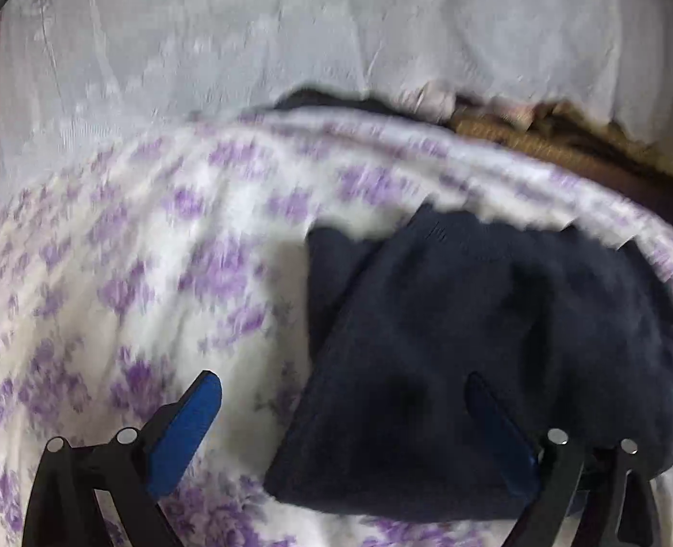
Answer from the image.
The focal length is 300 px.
Q: does the surface at (327, 193) sit further than 600 mm away from the lens
Answer yes or no.
A: no
Q: does the surface at (520, 448) sit further than 100 mm away from the lens
Answer yes or no.
A: no
Q: does the dark navy knitted garment at (481, 360) sit further than 200 mm away from the lens
Answer yes or no.
A: no
Q: does the surface at (214, 55) sit further than 600 mm away from the lens
Answer yes or no.
A: no
Q: does the surface at (249, 73) sit further than 300 mm away from the lens
Answer yes or no.
A: yes
Q: does the surface at (416, 244) sit further than 400 mm away from the lens
Answer yes or no.
A: no
